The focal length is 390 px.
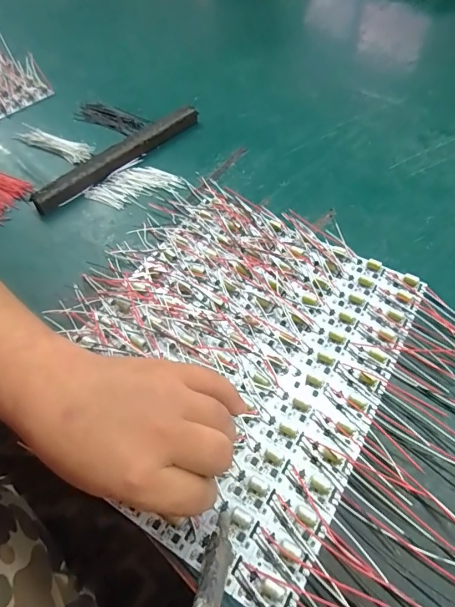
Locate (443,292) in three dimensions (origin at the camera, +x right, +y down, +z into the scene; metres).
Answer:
(0.199, -0.010, 0.363)

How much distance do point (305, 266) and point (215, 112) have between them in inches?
11.84

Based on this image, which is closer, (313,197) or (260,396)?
(260,396)

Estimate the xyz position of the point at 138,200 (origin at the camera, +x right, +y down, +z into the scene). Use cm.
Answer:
(-10.0, -11.5, 44.2)

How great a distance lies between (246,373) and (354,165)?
0.997 feet

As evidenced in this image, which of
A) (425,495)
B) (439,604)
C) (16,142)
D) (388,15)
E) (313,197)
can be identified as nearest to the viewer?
(439,604)

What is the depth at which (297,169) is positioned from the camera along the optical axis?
46.9 centimetres

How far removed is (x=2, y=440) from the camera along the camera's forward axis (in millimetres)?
427

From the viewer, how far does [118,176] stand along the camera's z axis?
1.529 ft

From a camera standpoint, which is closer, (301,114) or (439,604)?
(439,604)

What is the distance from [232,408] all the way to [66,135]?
1.489 ft

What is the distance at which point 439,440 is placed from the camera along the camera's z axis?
0.932ft

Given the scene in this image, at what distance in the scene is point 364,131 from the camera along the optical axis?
20.14 inches

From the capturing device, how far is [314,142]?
1.636 ft

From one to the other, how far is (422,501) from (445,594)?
0.050 metres

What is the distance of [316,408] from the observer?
299 mm

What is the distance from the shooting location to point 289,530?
0.835ft

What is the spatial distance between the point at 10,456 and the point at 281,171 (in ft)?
1.440

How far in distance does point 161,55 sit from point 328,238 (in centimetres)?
79.0

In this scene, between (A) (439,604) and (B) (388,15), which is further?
(B) (388,15)

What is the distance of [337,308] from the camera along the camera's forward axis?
0.351 metres

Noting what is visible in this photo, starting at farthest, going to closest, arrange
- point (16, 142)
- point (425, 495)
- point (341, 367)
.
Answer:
point (16, 142) → point (341, 367) → point (425, 495)

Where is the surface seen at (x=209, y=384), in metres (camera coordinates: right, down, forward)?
(-0.011, 0.051, 0.247)
